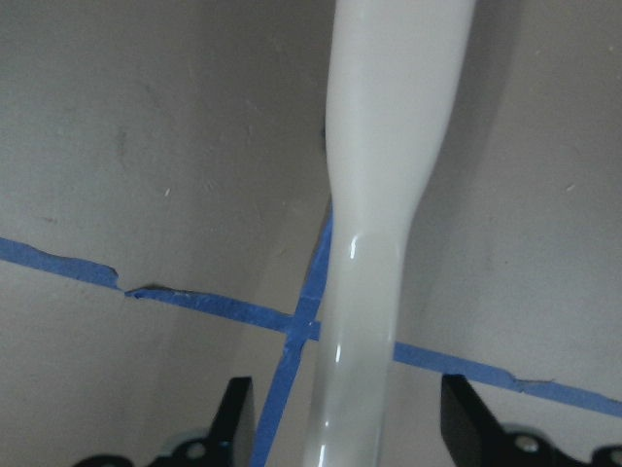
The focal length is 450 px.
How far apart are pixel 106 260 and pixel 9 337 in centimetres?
6.1

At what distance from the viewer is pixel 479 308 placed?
0.207 metres

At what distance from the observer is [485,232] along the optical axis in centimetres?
19.7

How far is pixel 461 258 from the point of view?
200 mm

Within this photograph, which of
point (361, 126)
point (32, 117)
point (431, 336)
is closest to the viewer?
point (361, 126)

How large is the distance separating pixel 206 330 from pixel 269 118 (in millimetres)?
99

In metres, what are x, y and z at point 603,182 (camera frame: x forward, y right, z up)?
(0.193, 0.123, 0.021)

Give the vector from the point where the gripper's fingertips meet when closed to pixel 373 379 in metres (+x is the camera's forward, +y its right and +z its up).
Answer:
(0.006, 0.010, 0.005)

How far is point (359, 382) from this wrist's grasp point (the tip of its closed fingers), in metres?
0.008

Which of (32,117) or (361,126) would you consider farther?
(32,117)

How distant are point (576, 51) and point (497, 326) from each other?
0.400 ft

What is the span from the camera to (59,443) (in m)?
0.220

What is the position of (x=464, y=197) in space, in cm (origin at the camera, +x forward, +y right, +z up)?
(19.2, 6.3, 1.4)

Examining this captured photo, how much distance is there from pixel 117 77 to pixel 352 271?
117 mm

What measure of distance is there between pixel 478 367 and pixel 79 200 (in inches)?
7.68

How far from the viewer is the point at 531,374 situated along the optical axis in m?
0.218

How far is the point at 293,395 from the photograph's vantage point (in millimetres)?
217

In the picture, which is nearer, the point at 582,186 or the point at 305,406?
the point at 582,186

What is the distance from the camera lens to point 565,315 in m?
0.210

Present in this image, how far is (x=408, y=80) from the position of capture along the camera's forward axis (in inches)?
5.28

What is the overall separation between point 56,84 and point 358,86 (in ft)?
0.398

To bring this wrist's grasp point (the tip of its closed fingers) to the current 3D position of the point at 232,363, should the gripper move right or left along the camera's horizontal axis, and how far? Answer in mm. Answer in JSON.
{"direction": "left", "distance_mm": 50}

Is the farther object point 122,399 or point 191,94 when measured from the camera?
point 122,399

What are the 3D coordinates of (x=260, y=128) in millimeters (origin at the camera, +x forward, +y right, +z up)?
(181, -23, 41)

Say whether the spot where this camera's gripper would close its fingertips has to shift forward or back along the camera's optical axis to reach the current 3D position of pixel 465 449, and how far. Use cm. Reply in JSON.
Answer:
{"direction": "back", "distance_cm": 2.8}

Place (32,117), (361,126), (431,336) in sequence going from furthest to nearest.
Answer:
(431,336), (32,117), (361,126)

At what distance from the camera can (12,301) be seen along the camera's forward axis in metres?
0.197
